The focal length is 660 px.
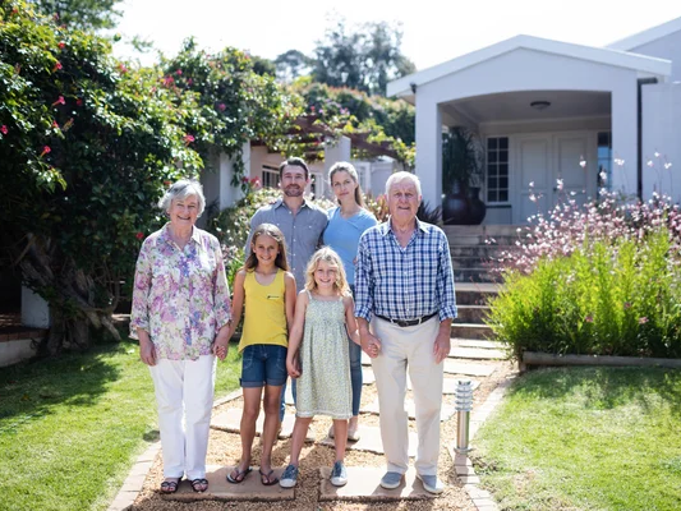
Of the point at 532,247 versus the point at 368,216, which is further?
the point at 532,247

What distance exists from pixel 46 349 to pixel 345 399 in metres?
4.85

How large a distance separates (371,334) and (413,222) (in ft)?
2.20

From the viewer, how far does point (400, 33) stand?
4144 centimetres

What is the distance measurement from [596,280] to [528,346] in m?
0.87

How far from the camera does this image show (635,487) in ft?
11.8

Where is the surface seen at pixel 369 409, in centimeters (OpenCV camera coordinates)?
(24, 126, 538)

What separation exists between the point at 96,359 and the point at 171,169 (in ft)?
7.24

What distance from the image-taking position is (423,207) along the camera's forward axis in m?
11.5

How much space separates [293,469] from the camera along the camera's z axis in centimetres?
375

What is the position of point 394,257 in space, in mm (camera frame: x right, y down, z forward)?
(296, 10, 3622)

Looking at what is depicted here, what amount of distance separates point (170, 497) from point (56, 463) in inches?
35.9

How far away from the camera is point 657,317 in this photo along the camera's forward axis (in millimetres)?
5746

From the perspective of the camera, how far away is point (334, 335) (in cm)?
380

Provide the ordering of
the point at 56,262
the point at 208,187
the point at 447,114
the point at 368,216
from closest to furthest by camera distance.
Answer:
1. the point at 368,216
2. the point at 56,262
3. the point at 208,187
4. the point at 447,114

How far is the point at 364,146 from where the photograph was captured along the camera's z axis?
1443 cm

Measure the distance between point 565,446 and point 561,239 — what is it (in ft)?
9.84

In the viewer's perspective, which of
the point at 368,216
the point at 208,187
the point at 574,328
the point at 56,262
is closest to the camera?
the point at 368,216

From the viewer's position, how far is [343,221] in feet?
14.2

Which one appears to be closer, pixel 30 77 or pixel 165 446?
pixel 165 446

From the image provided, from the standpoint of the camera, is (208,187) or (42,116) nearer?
(42,116)

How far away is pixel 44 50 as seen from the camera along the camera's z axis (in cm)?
634

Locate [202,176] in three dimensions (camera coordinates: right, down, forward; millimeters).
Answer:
(-2182, -1244, 10441)
